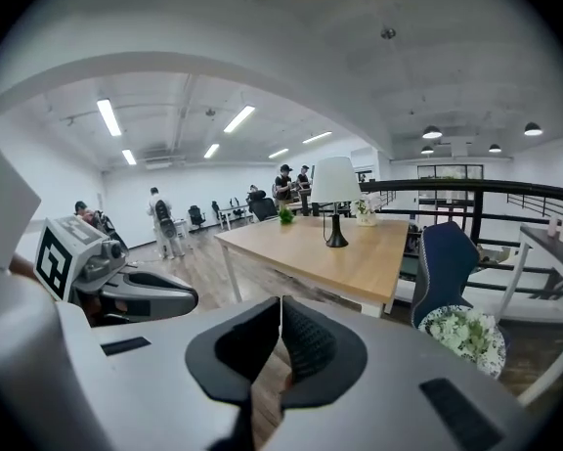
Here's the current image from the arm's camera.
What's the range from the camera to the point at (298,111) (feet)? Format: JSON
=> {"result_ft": 13.0}
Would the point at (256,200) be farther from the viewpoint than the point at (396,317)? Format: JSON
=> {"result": true}
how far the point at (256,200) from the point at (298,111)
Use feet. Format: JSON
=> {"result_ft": 12.1}
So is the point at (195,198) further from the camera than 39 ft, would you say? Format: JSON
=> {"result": false}
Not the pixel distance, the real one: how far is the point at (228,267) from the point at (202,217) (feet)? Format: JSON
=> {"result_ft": 17.9}
